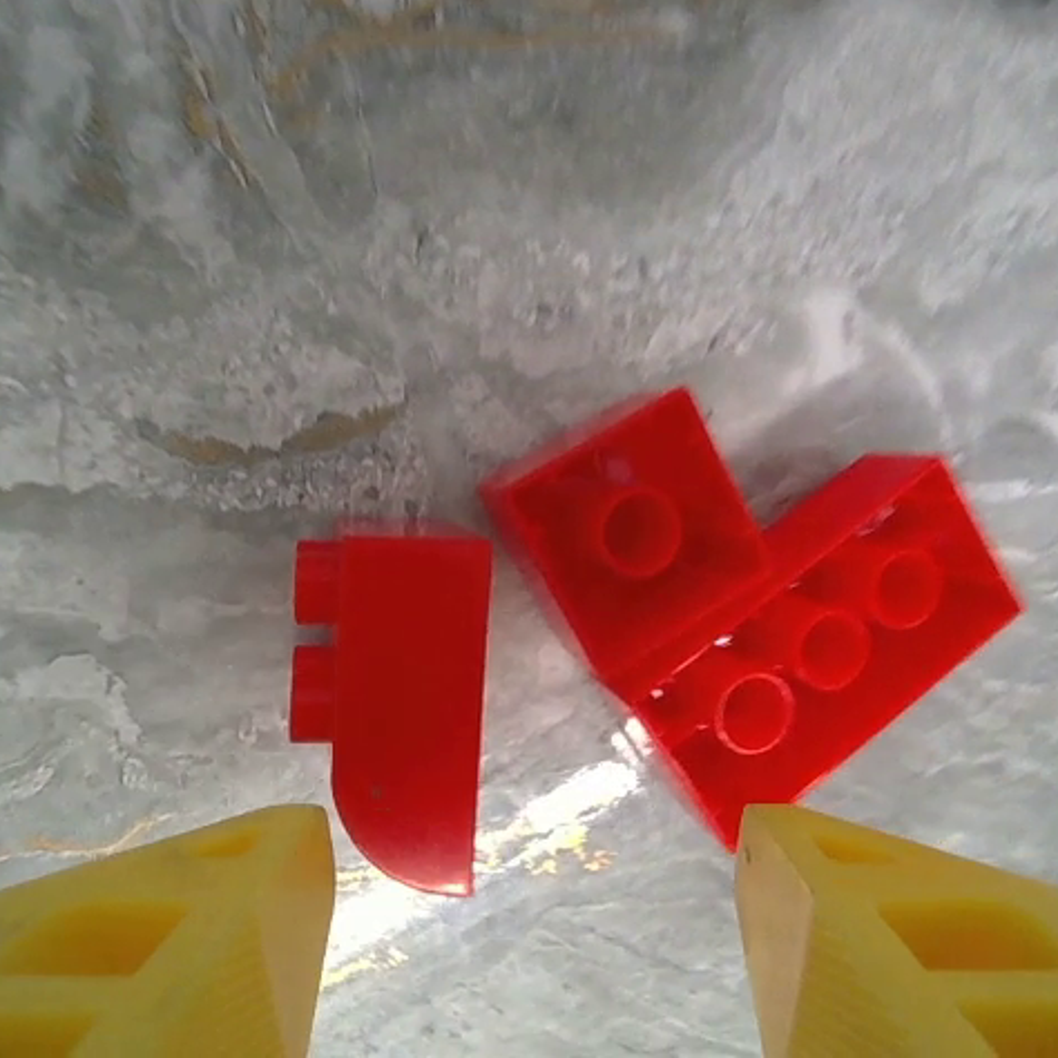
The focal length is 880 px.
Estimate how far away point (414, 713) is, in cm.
11.2
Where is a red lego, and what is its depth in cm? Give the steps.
Position in the image: (885, 590)
Edges: (671, 758), (967, 511)
Apparent size = √((967 - 671)² + (758 - 511)²) = 386 px
Real size ≈ 6.1 cm
Depth = focal length × real size / apparent size = 880 × 6.1 / 386 = 13.9 cm
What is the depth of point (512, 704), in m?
0.148
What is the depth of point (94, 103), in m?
0.124
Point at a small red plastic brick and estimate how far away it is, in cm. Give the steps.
Position in the image: (389, 690)
Edges: (375, 865), (395, 528)
Apparent size = √((395 - 375)² + (865 - 528)²) = 338 px
Real size ≈ 4.3 cm
Depth = focal length × real size / apparent size = 880 × 4.3 / 338 = 11.2 cm
